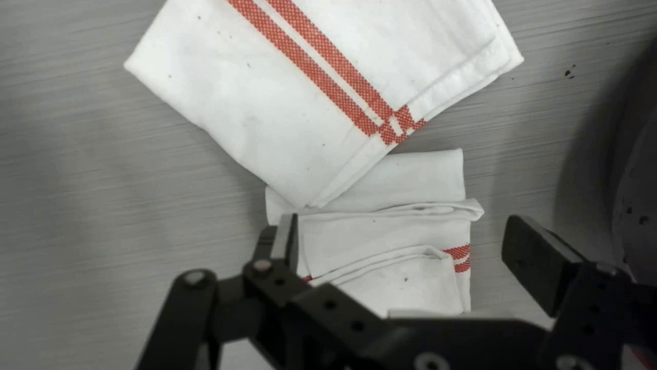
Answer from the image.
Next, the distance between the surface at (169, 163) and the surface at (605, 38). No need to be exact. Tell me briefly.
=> Roughly 30 centimetres in a straight line.
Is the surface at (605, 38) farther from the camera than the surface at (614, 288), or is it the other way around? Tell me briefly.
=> My answer is the surface at (605, 38).
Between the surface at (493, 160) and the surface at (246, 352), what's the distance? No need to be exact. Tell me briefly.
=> Just about 30 centimetres.
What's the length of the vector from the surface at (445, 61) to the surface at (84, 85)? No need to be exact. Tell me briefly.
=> Looks like 23 centimetres.
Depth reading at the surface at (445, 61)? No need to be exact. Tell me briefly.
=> It's roughly 23 centimetres from the lens.
